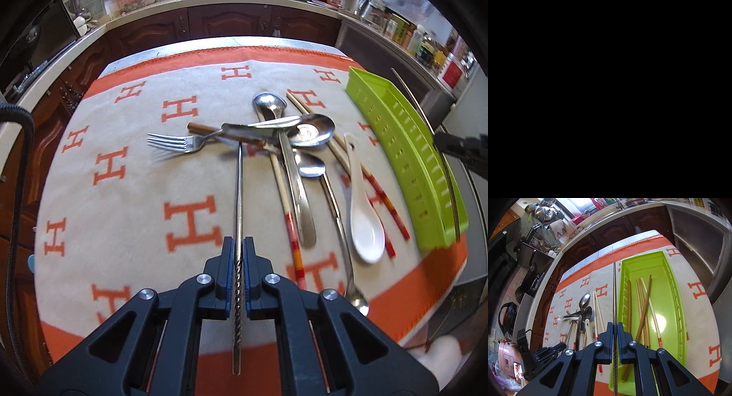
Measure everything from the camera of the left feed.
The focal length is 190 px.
The metal chopstick located at (238, 189) to the white ceramic spoon located at (364, 225), how far in mm? No need to be exact. Answer in JSON. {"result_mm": 126}
The surface at (187, 102) to the surface at (295, 161), how far in mm? No need to be exact. Answer in JSON. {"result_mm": 156}
The surface at (358, 89) to the surface at (391, 161), how far in mm? No need to be exact. Answer in JSON. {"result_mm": 129}
The surface at (359, 234) to the surface at (255, 103), how far in mm? No need to be exact. Answer in JSON. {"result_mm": 188}
Compared to the metal chopstick located at (238, 189), how much farther from the lens is the surface at (255, 103) in mm? No need to be exact. Answer in JSON. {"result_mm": 51}
Say the depth of the white ceramic spoon located at (364, 225). In mm, please. No need to be exact. Answer in JSON. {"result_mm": 148}
What's the camera depth reading for the surface at (358, 89) in mm? No need to be exact. Answer in JSON. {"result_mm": 222}
